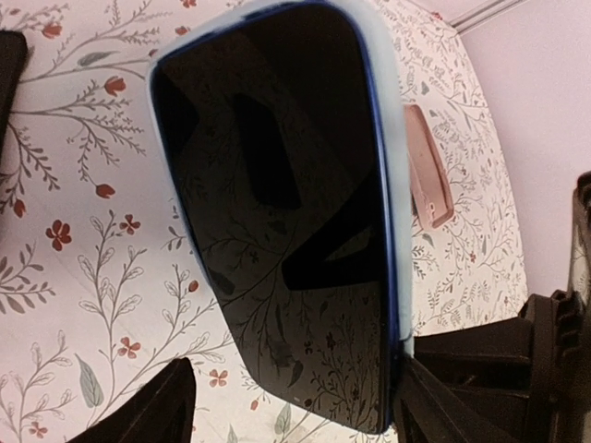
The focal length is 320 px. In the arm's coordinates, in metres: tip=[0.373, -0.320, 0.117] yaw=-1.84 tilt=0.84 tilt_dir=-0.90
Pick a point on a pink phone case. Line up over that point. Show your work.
Pink phone case: at (429, 184)
Where the gripper would land: (250, 356)
Offset right in the image ≈ 0.260 m
Offset up in the image ≈ 0.139 m
Image right, in the arm's axes = (cos(yaw), sin(yaw)) = (cos(-1.84), sin(-1.84)) = (-0.266, -0.964)
Image up, in the arm's axes = (-sin(yaw), cos(yaw)) = (0.964, -0.266)
Move = offset right · image right + offset up · image up = 0.260 · (-0.266, -0.964) + 0.139 · (0.964, -0.266) = (0.065, -0.288) m
Goal = tip + move = (0.373, -0.320) + (0.065, -0.288) = (0.438, -0.608) m
Length of the move = √(0.065² + (-0.288)²) = 0.295 m
Lined up before moving (within 0.02 m)? 0.295 ≥ 0.02, so no
